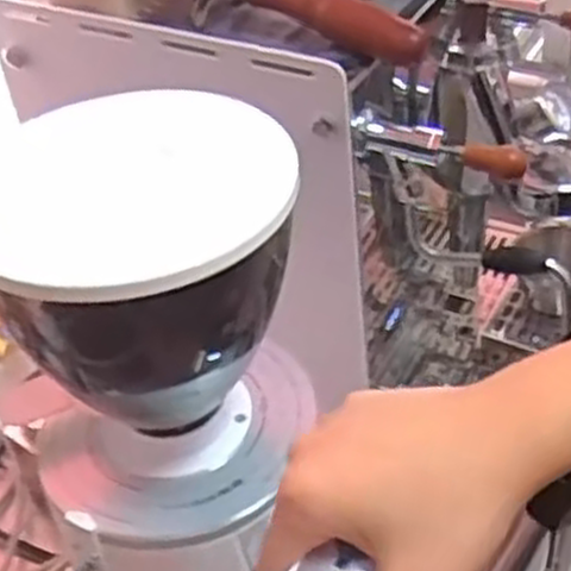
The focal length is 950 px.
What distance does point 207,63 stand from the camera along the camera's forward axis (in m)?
0.635

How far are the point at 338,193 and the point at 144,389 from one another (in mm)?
236

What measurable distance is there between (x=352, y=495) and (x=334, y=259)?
14.92 inches

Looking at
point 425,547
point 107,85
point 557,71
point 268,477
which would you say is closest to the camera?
point 425,547

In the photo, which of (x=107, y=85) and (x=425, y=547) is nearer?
(x=425, y=547)

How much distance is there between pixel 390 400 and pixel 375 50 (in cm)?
29.3

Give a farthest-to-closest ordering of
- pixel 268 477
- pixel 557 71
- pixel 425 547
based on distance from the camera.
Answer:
1. pixel 557 71
2. pixel 268 477
3. pixel 425 547

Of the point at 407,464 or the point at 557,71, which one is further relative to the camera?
the point at 557,71

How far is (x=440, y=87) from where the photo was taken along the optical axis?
27.22 inches

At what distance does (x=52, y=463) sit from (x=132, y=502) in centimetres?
6.5

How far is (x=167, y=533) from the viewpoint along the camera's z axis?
53.3 cm

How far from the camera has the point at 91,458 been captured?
1.886 ft

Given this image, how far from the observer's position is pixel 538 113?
0.666 meters

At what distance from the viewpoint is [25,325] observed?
0.467 metres

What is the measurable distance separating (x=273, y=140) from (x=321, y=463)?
0.193 meters

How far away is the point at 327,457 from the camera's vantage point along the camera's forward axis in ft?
1.229

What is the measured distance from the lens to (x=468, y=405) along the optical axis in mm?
375

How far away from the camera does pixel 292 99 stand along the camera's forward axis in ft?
2.045

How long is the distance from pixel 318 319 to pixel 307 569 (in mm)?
394

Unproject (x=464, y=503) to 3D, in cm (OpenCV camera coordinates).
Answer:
(6.6, 7.9, 35.3)

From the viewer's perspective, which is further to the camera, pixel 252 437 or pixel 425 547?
pixel 252 437

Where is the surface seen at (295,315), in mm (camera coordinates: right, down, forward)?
(9, 23, 758)

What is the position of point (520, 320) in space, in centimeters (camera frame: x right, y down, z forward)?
(18.8, 2.7, 75.2)
